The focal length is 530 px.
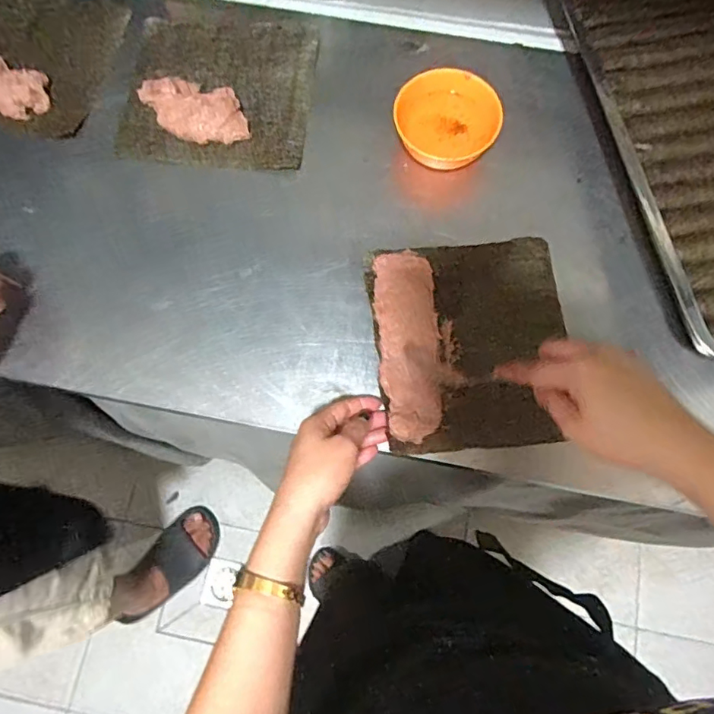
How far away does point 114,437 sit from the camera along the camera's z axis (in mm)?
853

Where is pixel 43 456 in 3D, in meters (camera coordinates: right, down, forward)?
(-0.668, 0.211, 1.126)

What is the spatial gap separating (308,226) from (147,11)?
34.2 centimetres

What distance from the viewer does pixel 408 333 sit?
50.1 centimetres

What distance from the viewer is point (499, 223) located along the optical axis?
555 mm

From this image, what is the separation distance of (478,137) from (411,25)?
175mm

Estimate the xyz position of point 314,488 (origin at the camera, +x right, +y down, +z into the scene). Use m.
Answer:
(-0.030, 0.093, 0.372)

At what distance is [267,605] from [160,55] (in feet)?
1.964

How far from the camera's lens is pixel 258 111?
0.580 metres

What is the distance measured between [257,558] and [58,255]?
1.273ft

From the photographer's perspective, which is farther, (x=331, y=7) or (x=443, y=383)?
(x=331, y=7)

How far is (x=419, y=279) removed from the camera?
51.3 centimetres

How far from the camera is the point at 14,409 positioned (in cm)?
107.4

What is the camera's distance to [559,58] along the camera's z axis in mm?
603

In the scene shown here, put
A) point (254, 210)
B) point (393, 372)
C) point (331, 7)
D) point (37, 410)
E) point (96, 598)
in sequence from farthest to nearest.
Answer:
point (37, 410), point (96, 598), point (331, 7), point (254, 210), point (393, 372)

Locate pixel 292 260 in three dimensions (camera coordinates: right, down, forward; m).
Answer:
(-0.066, -0.098, 0.534)

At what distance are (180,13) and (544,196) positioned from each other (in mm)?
471

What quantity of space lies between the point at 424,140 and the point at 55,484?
106.1 cm

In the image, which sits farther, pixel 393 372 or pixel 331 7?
pixel 331 7

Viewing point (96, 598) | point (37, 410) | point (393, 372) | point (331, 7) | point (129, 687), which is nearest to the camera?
point (393, 372)

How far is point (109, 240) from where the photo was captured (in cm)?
54.7

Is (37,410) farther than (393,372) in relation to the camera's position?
Yes

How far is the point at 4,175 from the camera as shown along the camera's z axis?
559mm
